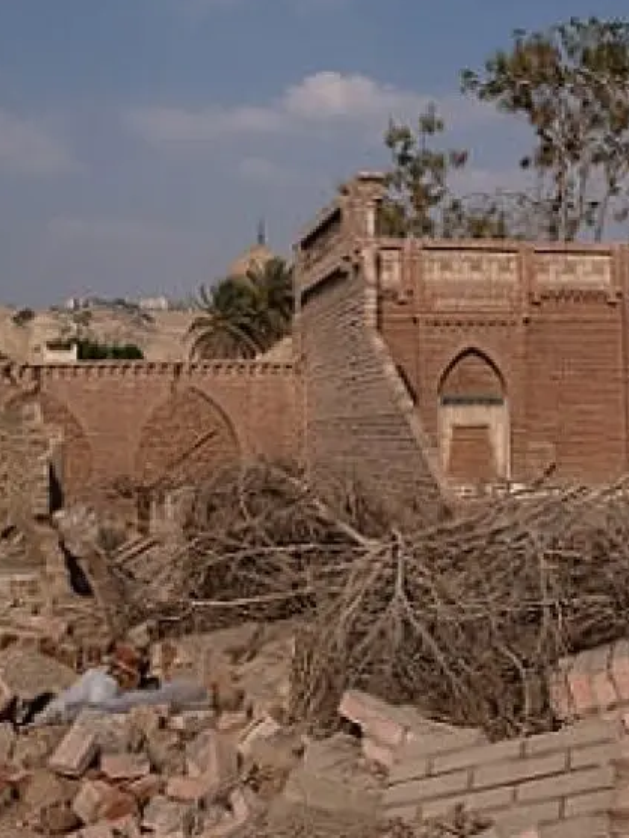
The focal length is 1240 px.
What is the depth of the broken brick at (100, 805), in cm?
684.4
